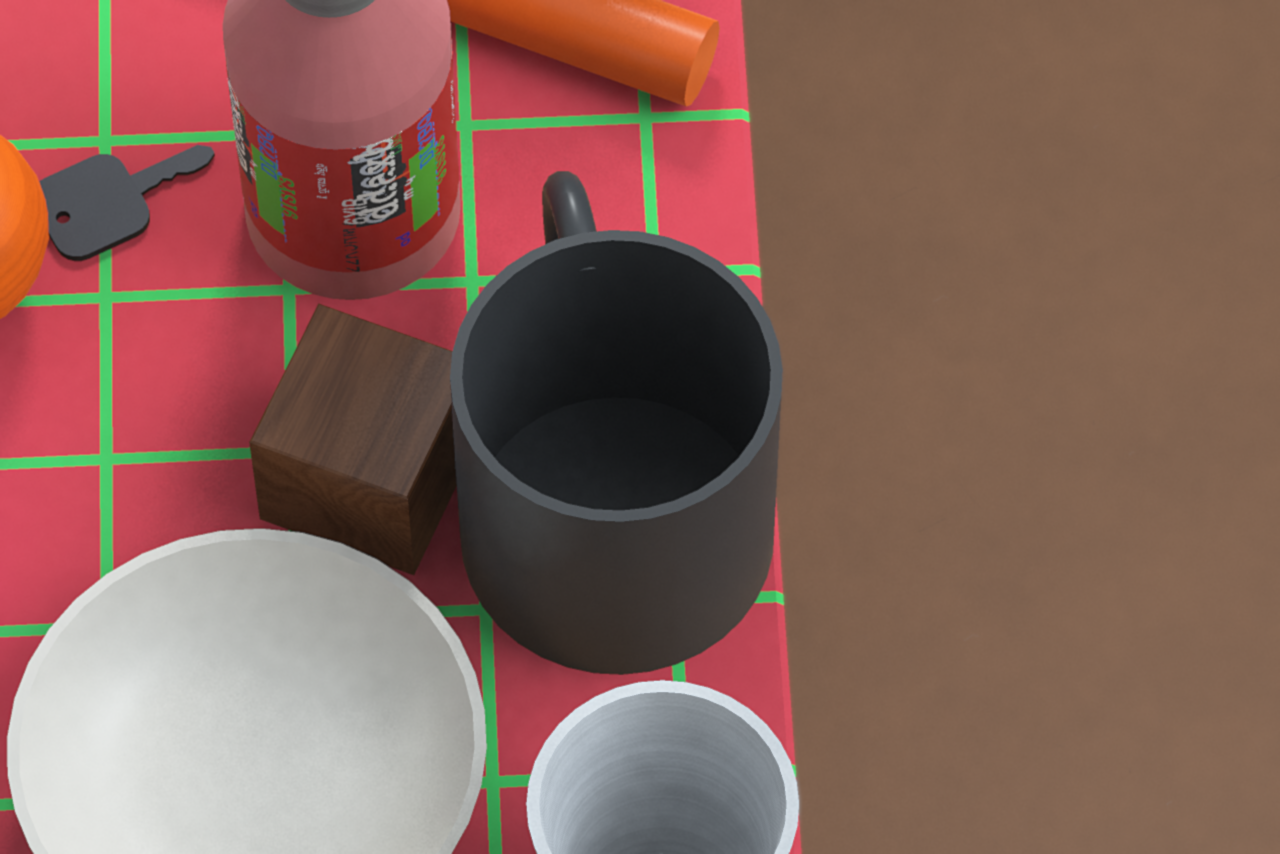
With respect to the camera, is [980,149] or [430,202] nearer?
[430,202]

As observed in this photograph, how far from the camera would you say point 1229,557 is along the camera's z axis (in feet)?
7.995

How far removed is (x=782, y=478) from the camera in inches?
96.70

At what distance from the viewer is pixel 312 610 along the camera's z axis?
1.362m

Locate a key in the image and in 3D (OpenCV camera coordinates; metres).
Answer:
(108,200), at (-0.144, -0.061, 1.431)

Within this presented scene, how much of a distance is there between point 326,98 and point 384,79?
15 millimetres

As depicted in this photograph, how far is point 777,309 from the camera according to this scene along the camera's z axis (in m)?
2.499

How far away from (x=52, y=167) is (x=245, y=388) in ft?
0.289

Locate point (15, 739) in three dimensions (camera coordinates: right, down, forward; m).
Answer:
(-0.157, 0.079, 1.329)

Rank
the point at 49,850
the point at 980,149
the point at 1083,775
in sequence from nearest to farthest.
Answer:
the point at 49,850
the point at 1083,775
the point at 980,149

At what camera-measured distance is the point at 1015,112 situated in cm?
255.1

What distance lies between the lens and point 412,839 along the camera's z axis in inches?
52.41

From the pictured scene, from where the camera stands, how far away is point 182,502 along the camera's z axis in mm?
1390

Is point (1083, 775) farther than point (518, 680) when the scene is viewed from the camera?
Yes

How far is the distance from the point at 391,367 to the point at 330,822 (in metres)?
0.118

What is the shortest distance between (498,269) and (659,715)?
184 mm

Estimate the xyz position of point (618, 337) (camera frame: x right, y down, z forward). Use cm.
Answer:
(-0.6, -2.3, 137.2)

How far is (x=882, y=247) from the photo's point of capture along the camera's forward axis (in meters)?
2.515
